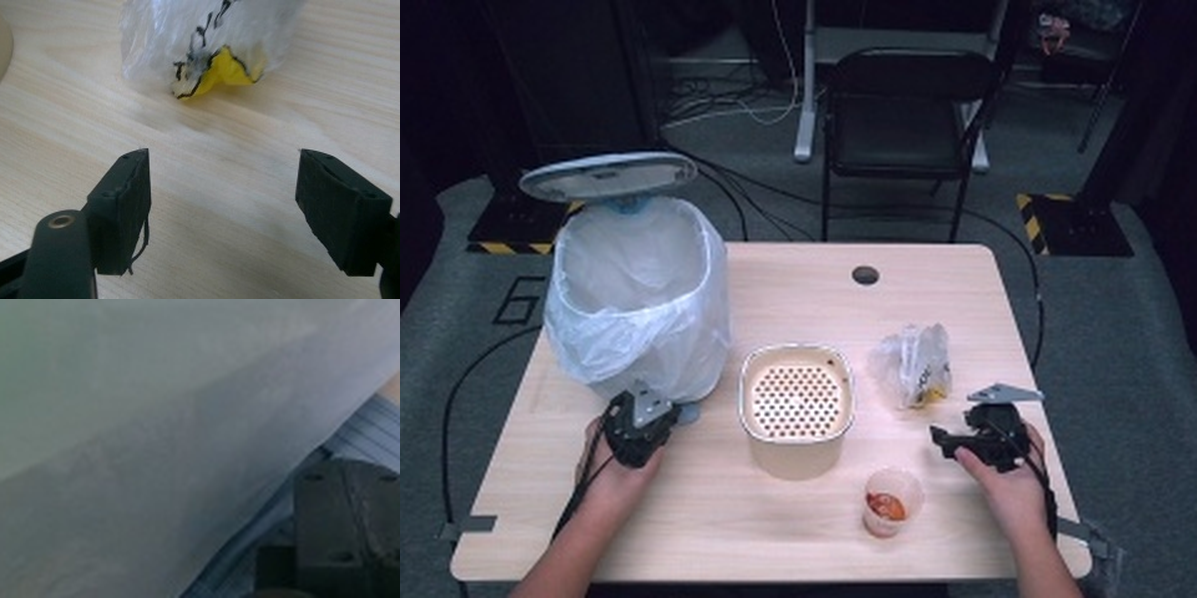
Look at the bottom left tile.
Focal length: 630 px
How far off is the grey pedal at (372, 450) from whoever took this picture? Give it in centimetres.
Close to 10.7 cm.
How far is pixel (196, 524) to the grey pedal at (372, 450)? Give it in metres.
~0.040 m
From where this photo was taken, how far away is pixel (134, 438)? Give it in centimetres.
Its depth is about 6.5 cm.
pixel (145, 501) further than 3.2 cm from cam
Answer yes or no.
yes
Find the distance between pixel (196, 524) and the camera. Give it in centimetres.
That's 8.3 cm.
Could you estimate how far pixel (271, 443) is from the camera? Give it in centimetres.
I'd estimate 8.8 cm.
